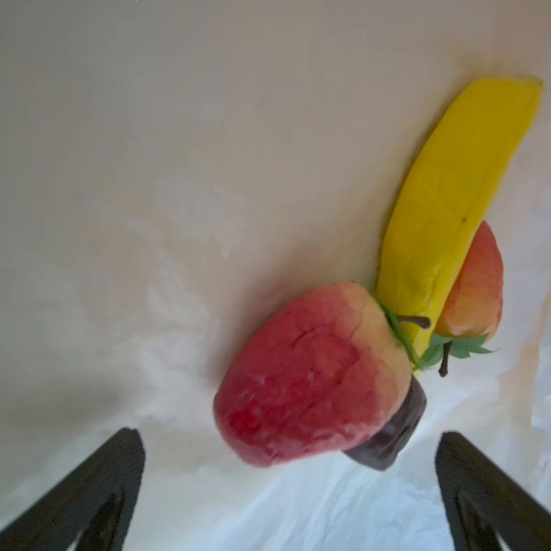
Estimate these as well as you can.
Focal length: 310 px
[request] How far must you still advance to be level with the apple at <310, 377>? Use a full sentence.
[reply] Counting only the direction the gripper points, the apple at <310, 377> is ahead of the jaw tips by 0.4in.
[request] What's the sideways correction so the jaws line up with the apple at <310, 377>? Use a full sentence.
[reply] The off-center distance of the apple at <310, 377> from the gripper centerline is 0.2in right.
